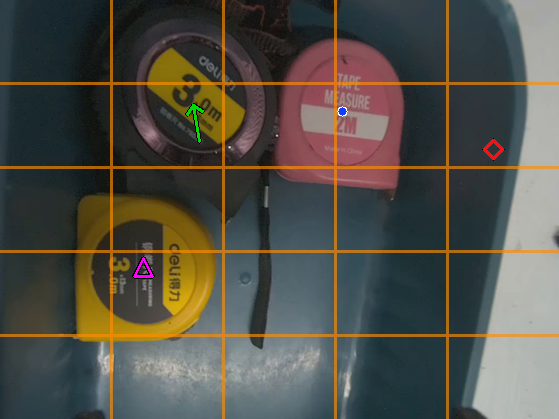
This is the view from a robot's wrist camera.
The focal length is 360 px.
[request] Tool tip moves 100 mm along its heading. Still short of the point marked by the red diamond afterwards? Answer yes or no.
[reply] No
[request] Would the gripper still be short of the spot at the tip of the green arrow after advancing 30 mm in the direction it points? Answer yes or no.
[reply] Yes
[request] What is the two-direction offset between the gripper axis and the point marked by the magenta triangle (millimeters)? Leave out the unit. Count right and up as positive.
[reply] (-44, +5)
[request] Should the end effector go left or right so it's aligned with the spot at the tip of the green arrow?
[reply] left
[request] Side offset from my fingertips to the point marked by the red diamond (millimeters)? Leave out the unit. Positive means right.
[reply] +93
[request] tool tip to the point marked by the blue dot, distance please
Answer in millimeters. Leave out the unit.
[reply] 111
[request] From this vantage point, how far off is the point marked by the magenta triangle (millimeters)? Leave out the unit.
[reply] 142
